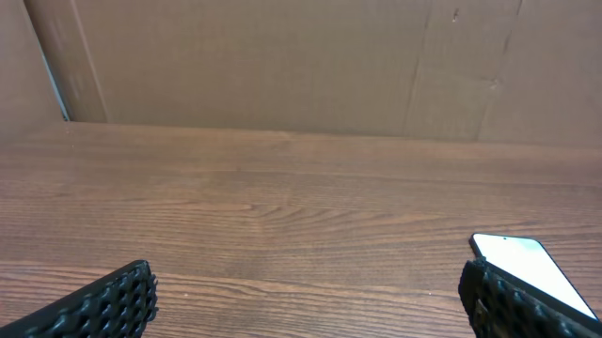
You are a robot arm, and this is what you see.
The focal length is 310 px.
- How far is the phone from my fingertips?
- About 33.5 centimetres.
